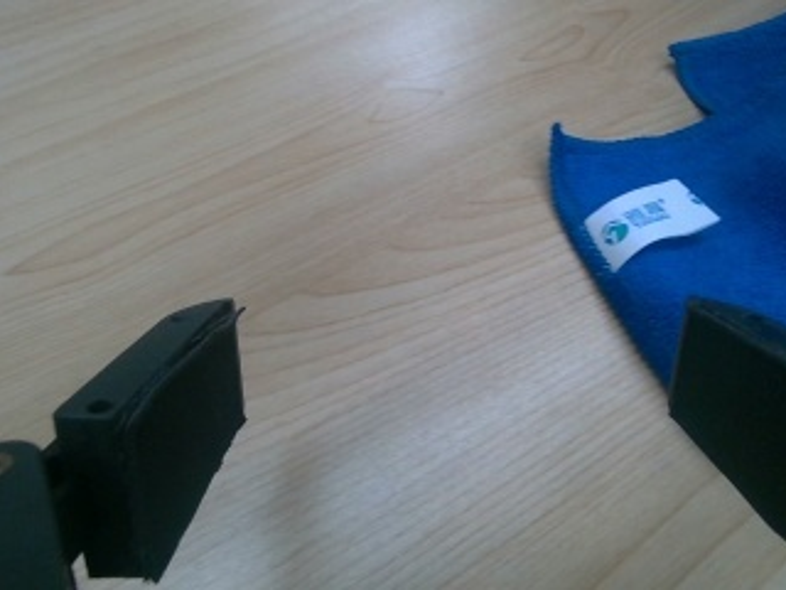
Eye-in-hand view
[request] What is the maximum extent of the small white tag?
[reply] 3.1 centimetres
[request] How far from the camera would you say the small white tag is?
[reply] 15.4 centimetres
